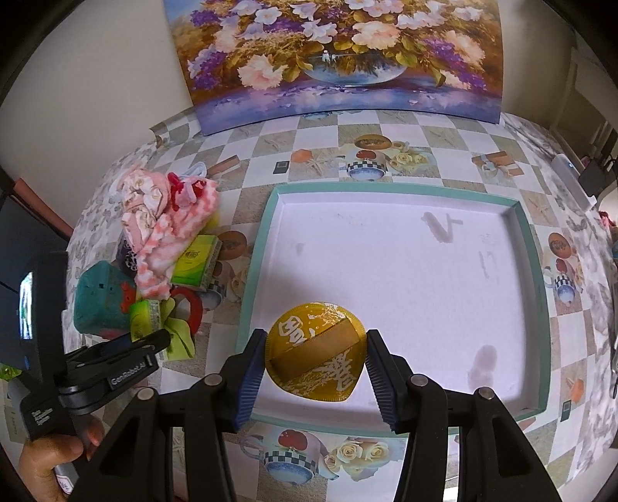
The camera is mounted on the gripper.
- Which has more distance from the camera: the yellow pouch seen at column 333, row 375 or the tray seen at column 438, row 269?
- The tray.
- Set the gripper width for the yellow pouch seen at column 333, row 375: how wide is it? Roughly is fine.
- Roughly 5 centimeters.
